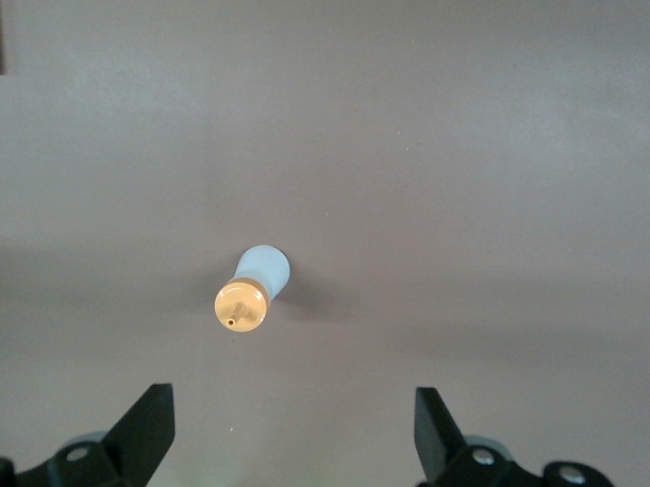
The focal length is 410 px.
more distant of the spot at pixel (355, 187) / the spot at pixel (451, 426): The spot at pixel (355, 187)
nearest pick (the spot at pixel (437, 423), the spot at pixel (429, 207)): The spot at pixel (437, 423)
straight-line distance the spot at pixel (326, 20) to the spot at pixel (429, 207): 0.270 m
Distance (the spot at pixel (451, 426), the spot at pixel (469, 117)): 0.484 m
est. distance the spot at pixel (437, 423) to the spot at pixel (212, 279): 0.490 m
